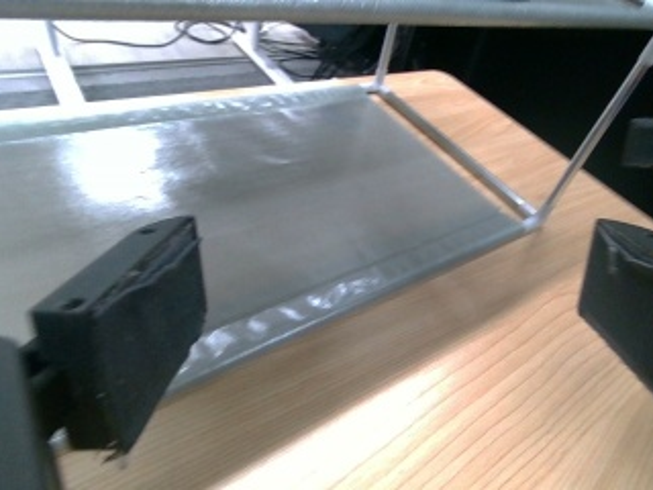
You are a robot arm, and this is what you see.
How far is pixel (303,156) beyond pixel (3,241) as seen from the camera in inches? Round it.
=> 5 in.
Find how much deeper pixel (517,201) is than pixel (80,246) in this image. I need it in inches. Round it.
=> 5 in.
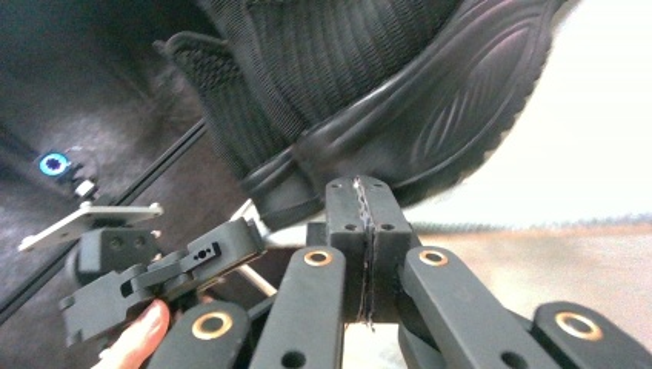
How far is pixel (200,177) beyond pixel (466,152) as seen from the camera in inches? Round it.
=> 42 in.
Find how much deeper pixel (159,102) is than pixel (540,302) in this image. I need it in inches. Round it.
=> 34 in.
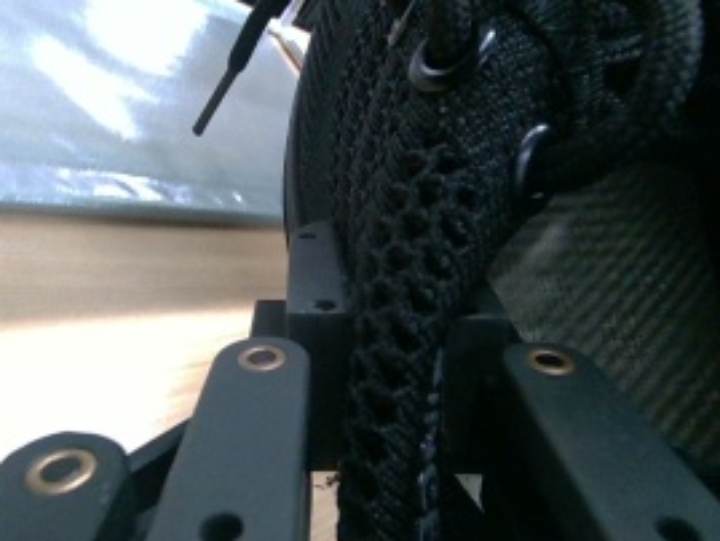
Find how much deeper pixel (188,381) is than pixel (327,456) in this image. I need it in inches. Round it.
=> 6 in.
